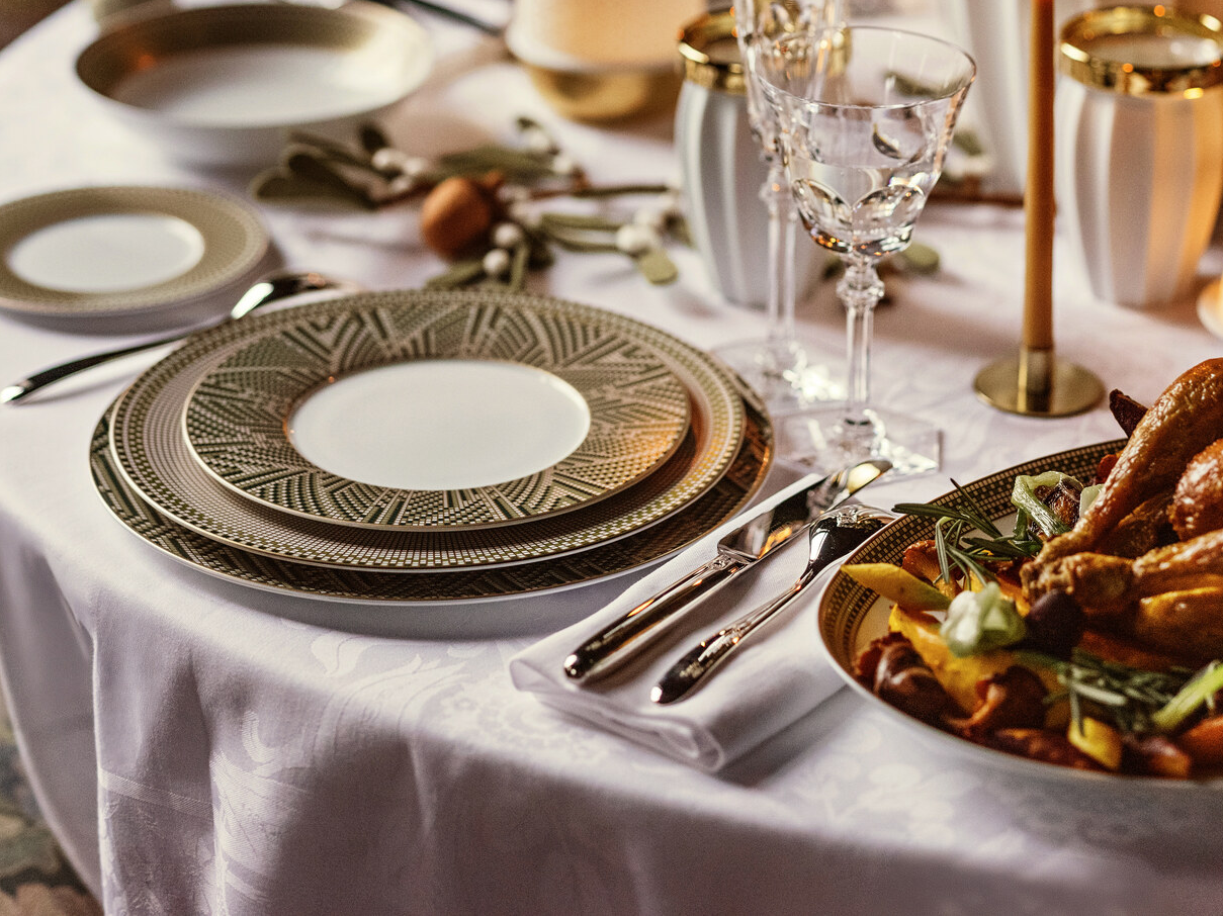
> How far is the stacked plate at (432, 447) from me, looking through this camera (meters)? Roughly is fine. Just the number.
1.28
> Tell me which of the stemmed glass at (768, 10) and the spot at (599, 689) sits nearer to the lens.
spot at (599, 689)
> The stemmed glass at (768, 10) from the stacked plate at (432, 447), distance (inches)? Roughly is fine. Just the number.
11
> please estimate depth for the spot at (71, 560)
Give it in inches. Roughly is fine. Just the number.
48
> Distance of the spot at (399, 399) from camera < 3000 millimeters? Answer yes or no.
Yes.
